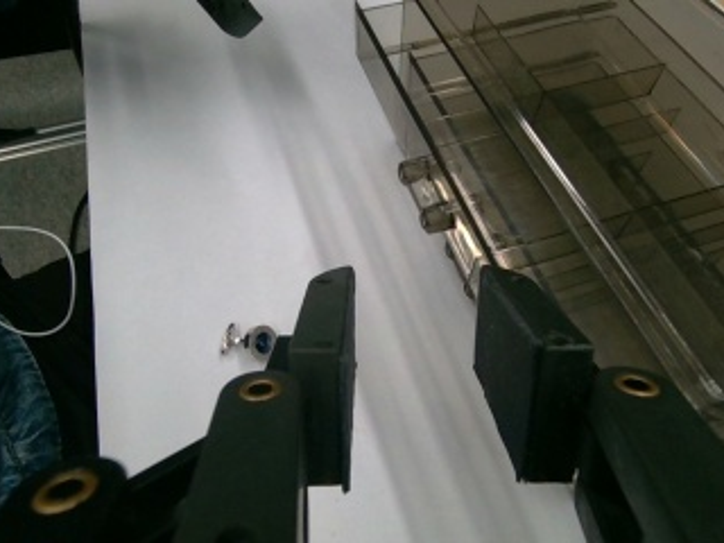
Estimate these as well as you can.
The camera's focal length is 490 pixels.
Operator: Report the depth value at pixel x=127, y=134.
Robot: 33.8 cm
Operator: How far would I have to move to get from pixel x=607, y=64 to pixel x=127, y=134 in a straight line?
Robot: 31.0 cm
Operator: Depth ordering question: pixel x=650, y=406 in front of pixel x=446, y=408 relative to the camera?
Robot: yes
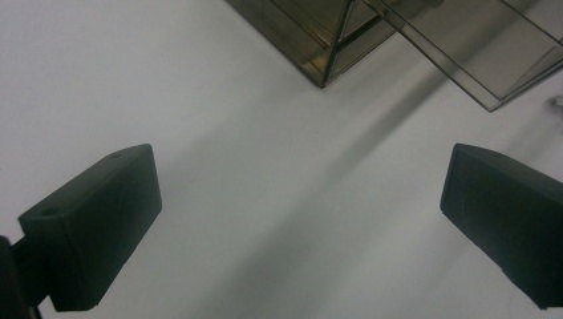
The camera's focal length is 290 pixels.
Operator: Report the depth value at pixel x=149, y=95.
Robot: 18.1 cm
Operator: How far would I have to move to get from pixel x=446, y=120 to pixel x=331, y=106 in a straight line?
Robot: 7.7 cm
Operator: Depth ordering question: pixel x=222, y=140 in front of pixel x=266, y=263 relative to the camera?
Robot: no
